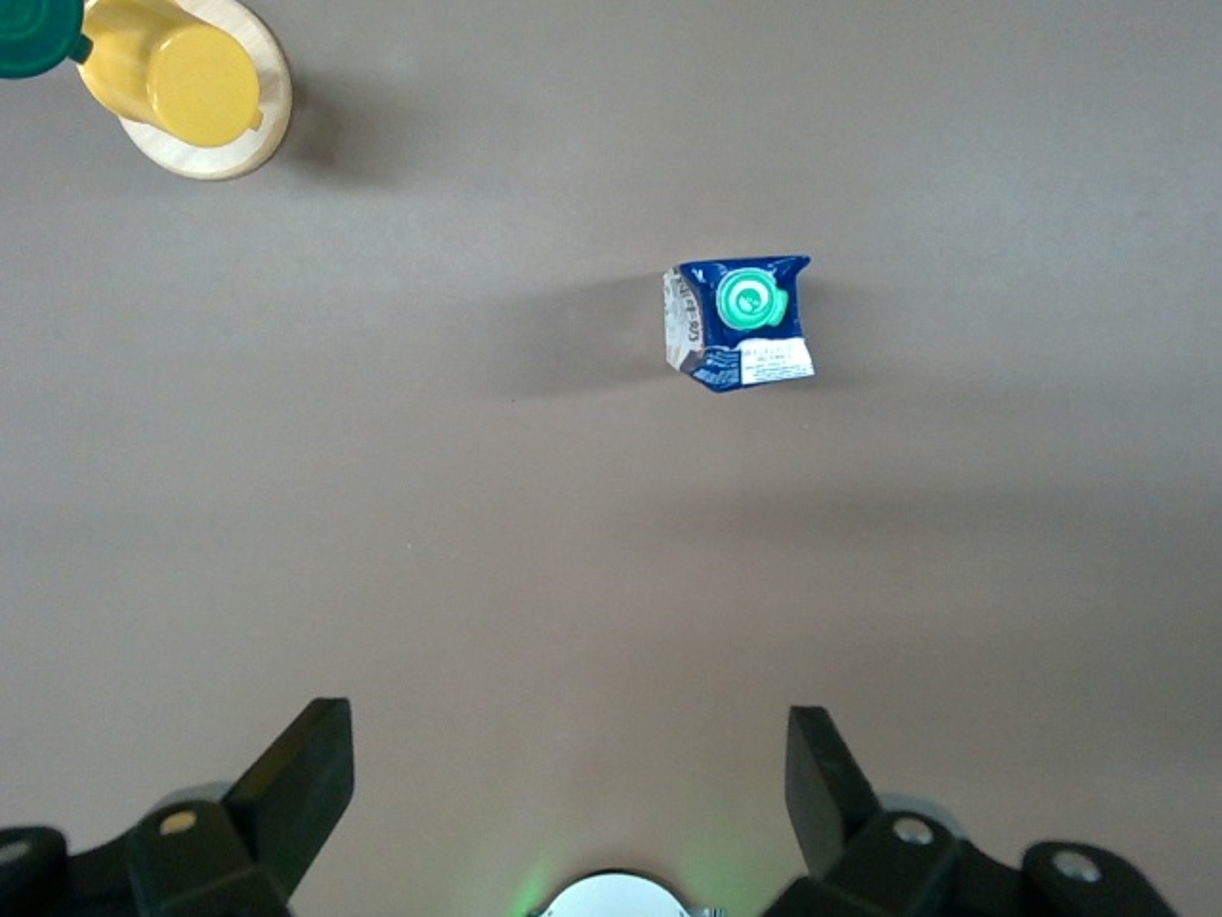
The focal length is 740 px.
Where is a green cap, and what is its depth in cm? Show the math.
Location: (753, 304)
Endpoints: (716, 298), (787, 298)
Size in pixels = 787 - 716 = 71 px
Actual size ≈ 3.7 cm
Distance = focal length * actual size / size in pixels = 740 * 3.7 / 71 = 38.6 cm
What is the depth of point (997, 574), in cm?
63.9
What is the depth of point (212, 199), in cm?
57.3
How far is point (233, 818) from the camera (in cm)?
11.3
